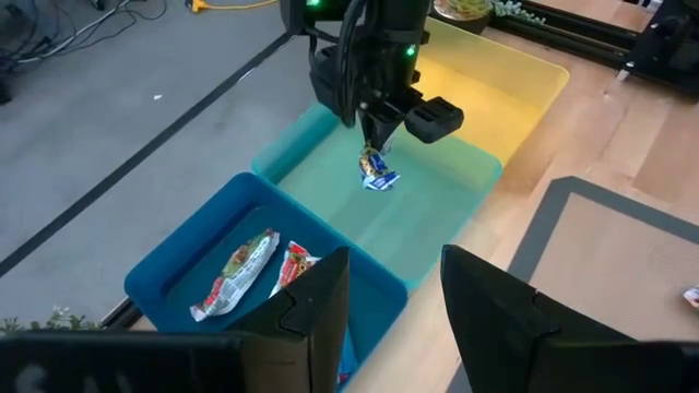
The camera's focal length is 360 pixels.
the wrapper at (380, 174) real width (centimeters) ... 3.5
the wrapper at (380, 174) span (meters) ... 0.053
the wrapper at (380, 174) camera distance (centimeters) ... 43.4
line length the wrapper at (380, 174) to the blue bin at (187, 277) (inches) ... 10.7
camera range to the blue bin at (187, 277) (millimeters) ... 435
